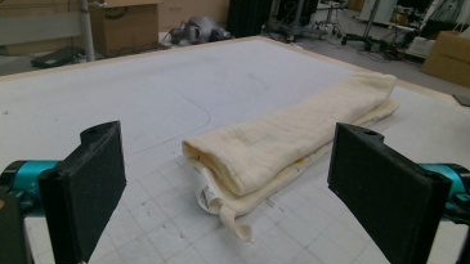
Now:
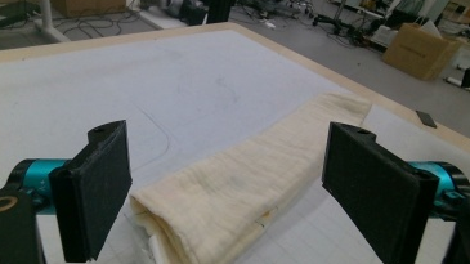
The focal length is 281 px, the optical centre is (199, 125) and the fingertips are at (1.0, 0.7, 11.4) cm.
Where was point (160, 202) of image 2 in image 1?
[207, 144]
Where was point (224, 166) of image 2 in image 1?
[260, 127]
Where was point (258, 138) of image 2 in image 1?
[289, 109]
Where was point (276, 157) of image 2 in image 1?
[306, 119]
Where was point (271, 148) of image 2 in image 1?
[301, 114]
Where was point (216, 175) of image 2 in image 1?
[253, 133]
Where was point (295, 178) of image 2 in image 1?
[324, 131]
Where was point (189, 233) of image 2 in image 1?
[234, 163]
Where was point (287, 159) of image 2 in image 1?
[316, 119]
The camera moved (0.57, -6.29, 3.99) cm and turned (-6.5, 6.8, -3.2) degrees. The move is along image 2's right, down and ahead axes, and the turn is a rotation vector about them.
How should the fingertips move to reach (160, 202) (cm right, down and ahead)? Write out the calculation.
In image 1: (207, 144)
Lens distortion: small
Without the rotation = (207, 144) rotated by (6.5, -6.8, 3.2) degrees = (173, 112)
Disparity in y = 112 - 202 = -90 px
Pixels from centre = 112 - 125 = -13 px
Depth = (focal length · move down - pixels from centre · move ahead) / disparity = (281 · (-6.29) - (-13) · 3.99) / (-90) = (-1767.49 - (-51.87)) / (-90) = -1715.62 / (-90) = 19.1 cm
Right of the camera = (x - centre x) · depth / focal length = (160 - 199) · 19.1 / 281 = -2.7 cm
Down from the camera = (y - centre y) · depth / focal length = (202 - 125) · 19.1 / 281 = 5.2 cm
From the fingertips = (right, down, depth) - fingertips = (-2.7, 5.2, 19.1) - (1.0, 0.7, 11.4) = (-3.7, 4.5, 7.7) cm
If I closed now, would that point be between the fingertips? no
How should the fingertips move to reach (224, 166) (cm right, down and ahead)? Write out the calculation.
In image 1: (260, 127)
Lens distortion: small
Without the rotation = (260, 127) rotated by (6.5, -6.8, 3.2) degrees = (227, 98)
Disparity in y = 98 - 166 = -68 px
Pixels from centre = 98 - 125 = -27 px
Depth = (focal length · move down - pixels from centre · move ahead) / disparity = (281 · (-6.29) - (-27) · 3.99) / (-68) = (-1767.49 - (-107.73)) / (-68) = -1659.76 / (-68) = 24.4 cm
Right of the camera = (x - centre x) · depth / focal length = (224 - 199) · 24.4 / 281 = 2.2 cm
Down from the camera = (y - centre y) · depth / focal length = (166 - 125) · 24.4 / 281 = 3.6 cm
From the fingertips = (right, down, depth) - fingertips = (2.2, 3.6, 24.4) - (1.0, 0.7, 11.4) = (1.2, 2.9, 13.0) cm
If I closed now, would that point be between the fingertips? no
